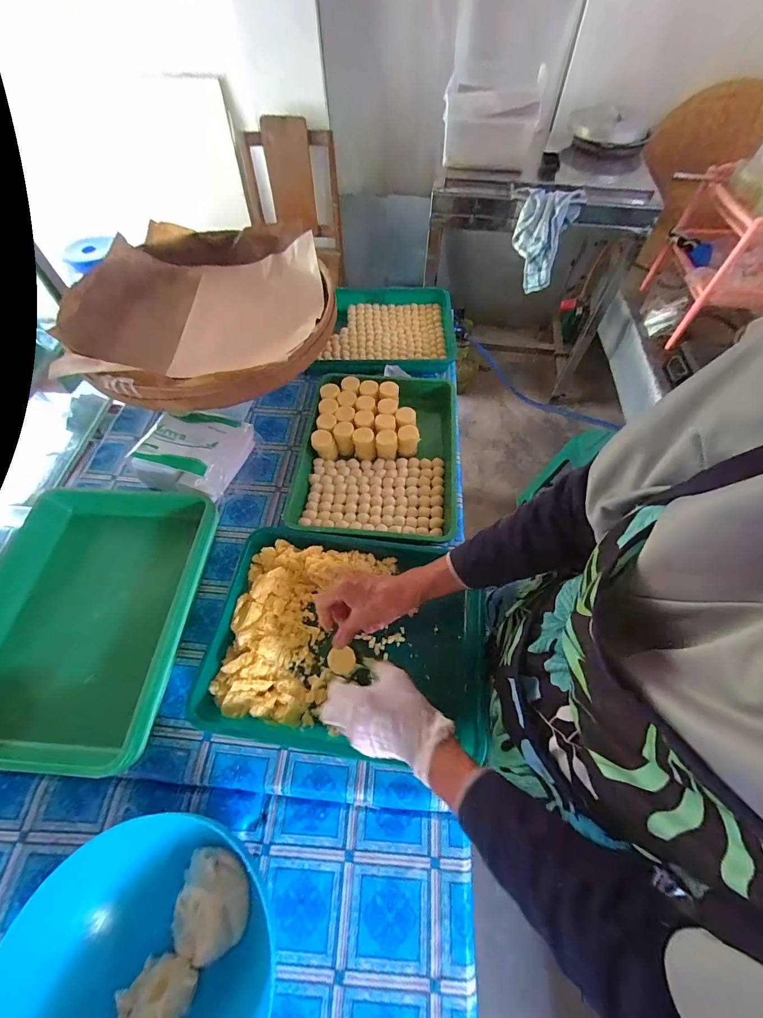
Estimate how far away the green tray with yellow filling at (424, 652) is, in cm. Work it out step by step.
Opposite edges: (188, 701), (488, 701)
True size: about 41.0 cm
Size in the image = 488 - 188 = 300 px
Focal length: about 370 px
Distance from the camera = focal length * true size / size in the image = 370 * 41.0 / 300 = 50.6 cm
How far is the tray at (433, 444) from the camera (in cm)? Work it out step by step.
Opposite edges: (293, 473), (459, 472)
True size: about 29.5 cm
Size in the image = sqrt((459 - 293)^2 + (473 - 472)^2) = 166 px
Distance from the camera = focal length * true size / size in the image = 370 * 29.5 / 166 = 65.8 cm
